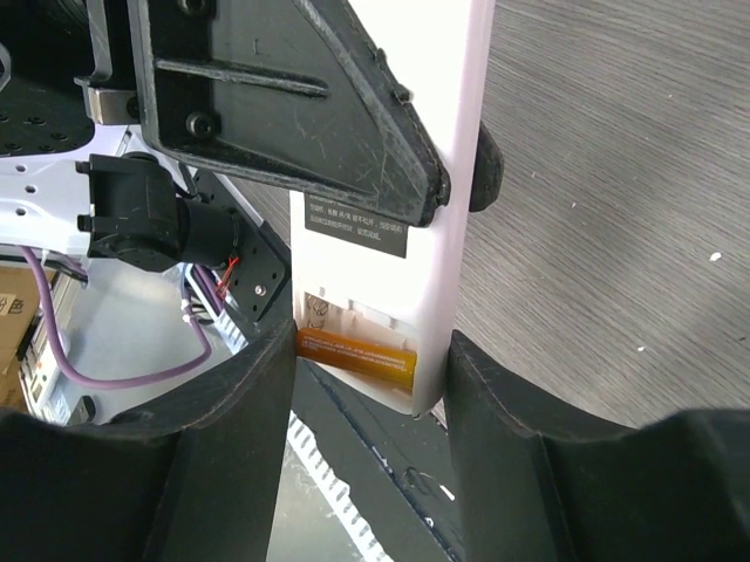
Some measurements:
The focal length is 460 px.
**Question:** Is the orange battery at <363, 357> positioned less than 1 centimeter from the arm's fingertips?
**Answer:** No

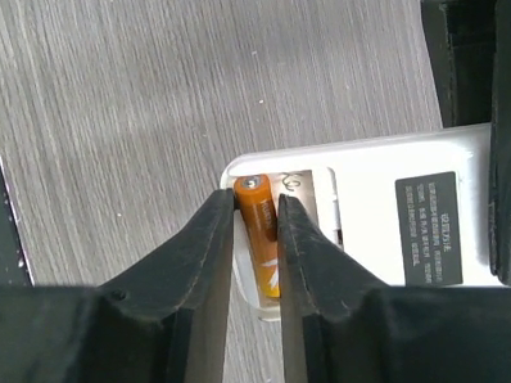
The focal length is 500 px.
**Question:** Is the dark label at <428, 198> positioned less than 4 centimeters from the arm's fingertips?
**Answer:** No

